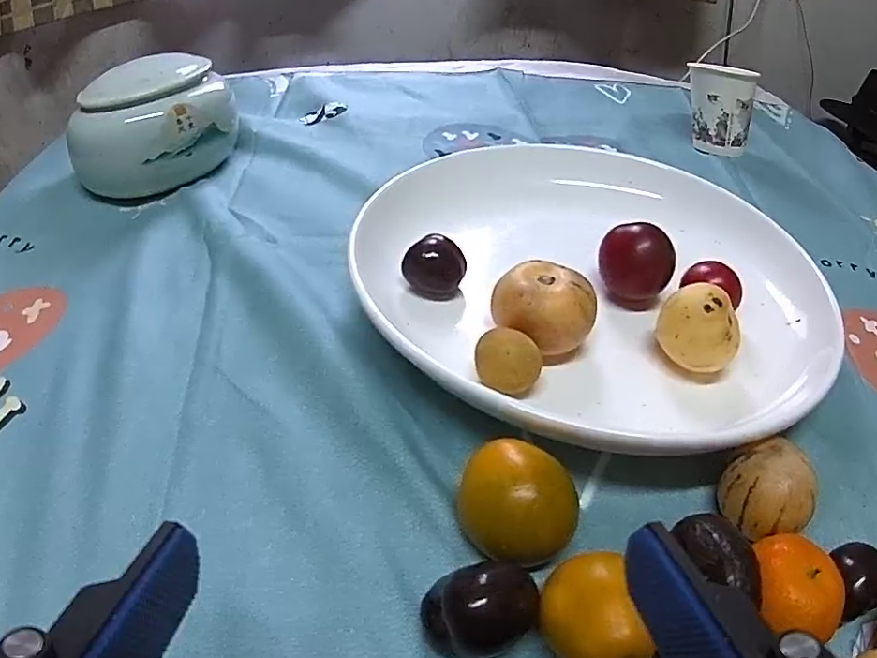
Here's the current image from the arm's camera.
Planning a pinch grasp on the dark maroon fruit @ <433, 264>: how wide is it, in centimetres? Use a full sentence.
Width-wise, the dark maroon fruit @ <433, 264> comes in at 3.1 centimetres.
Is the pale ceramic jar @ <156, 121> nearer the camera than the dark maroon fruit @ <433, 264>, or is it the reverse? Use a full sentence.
The pale ceramic jar @ <156, 121> and the dark maroon fruit @ <433, 264> differ in depth, and the closer of them is the dark maroon fruit.
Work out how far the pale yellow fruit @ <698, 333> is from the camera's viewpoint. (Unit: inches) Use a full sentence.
The depth of the pale yellow fruit @ <698, 333> is 8.7 inches.
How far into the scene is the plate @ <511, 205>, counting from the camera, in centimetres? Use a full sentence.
The camera is separated from the plate @ <511, 205> by 34.2 centimetres.
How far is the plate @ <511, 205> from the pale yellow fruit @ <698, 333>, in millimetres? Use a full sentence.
As the crow flies, the plate @ <511, 205> to the pale yellow fruit @ <698, 333> is 160 millimetres.
